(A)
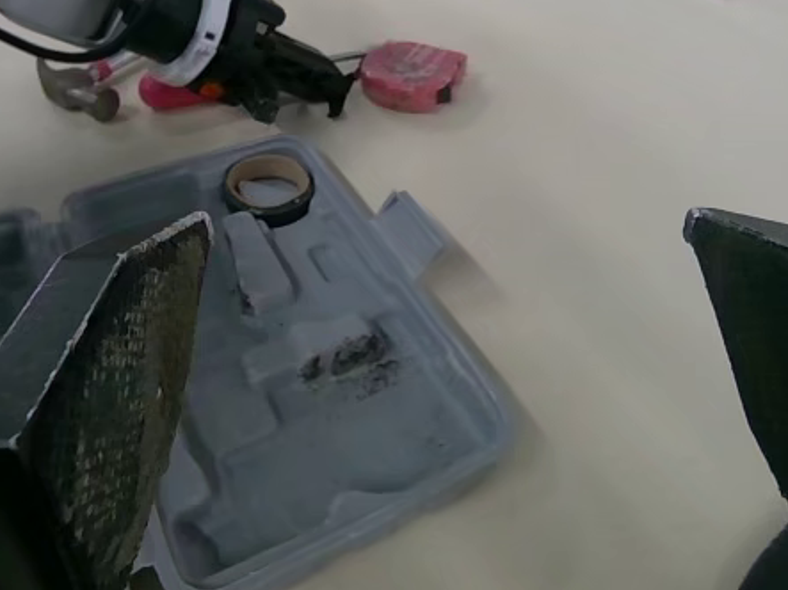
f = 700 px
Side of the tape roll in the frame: left.
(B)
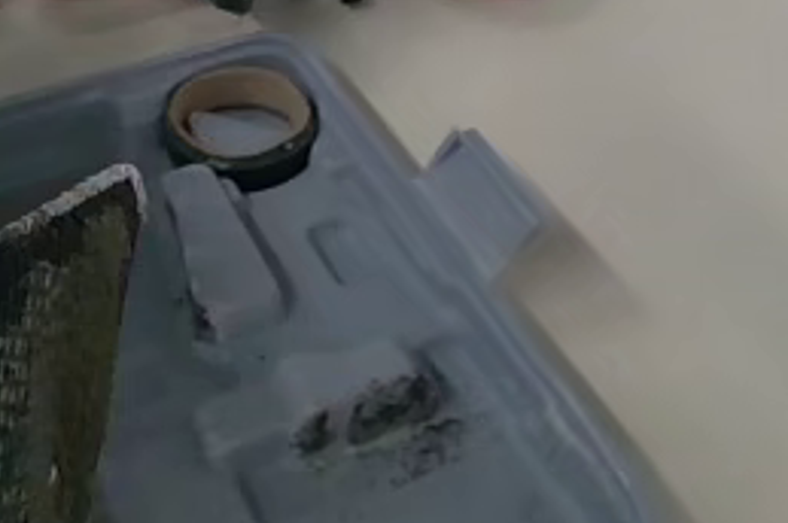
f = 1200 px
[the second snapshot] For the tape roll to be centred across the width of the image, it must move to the right.
